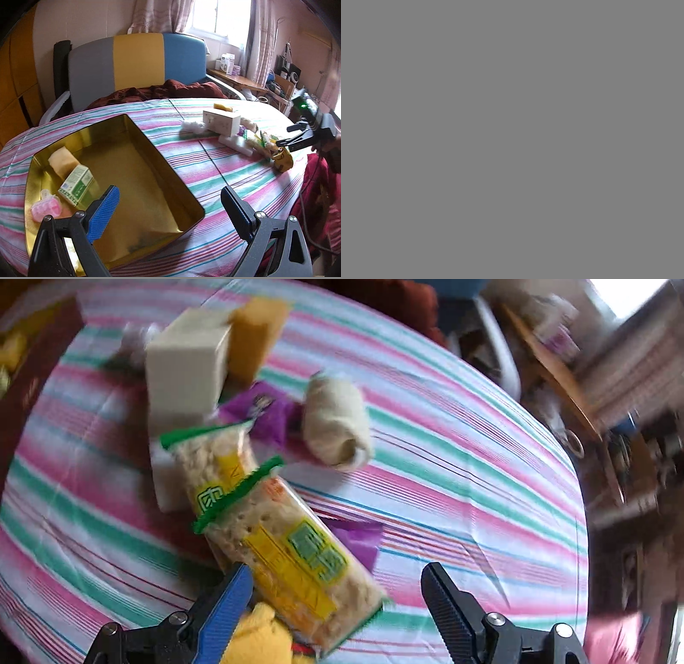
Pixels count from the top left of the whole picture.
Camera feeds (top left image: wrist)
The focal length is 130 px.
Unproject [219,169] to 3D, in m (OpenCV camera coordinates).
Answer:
(0.104, 0.041, 0.256)

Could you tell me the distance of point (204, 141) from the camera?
1.050 ft

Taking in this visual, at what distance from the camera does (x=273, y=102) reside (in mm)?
1503

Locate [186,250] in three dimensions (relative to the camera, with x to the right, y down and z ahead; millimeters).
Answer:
(25, 143, 142)

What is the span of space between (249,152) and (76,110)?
112.8 centimetres

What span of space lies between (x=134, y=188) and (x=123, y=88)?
34.05 inches

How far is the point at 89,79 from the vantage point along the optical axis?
0.727 metres

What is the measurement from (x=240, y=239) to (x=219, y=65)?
5.087 feet

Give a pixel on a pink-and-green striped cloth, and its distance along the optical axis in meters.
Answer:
[213, 171], 0.252 meters

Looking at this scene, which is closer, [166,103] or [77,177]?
[77,177]

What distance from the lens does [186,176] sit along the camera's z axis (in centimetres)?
23.9

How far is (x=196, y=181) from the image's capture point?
231mm

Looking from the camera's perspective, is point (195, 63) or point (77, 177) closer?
point (77, 177)

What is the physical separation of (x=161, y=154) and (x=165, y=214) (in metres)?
0.095

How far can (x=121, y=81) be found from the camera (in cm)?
81.6

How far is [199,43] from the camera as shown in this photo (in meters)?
0.819

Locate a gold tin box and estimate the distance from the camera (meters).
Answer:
(132, 162), 0.259 meters

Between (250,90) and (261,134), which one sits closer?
(261,134)

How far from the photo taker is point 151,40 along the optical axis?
0.716 meters
